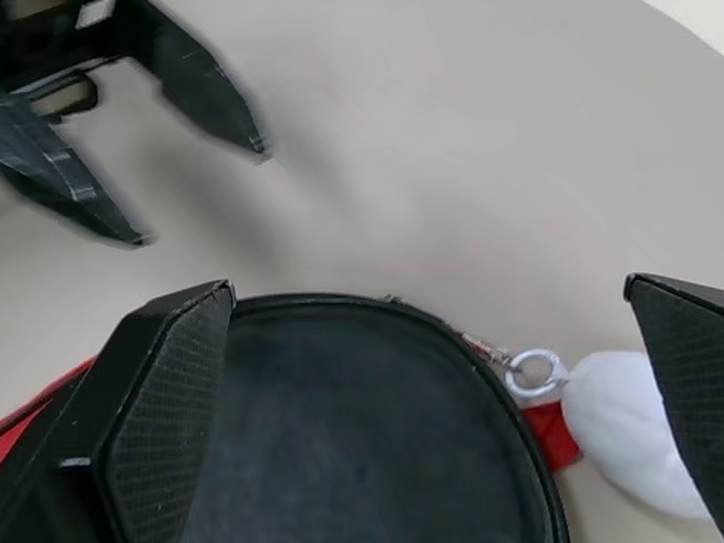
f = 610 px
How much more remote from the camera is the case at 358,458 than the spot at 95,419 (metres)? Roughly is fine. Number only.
0.16

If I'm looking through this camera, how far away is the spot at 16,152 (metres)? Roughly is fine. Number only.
0.16

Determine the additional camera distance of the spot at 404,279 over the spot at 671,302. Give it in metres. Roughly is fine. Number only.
0.18

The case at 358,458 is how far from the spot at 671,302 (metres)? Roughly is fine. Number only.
0.15

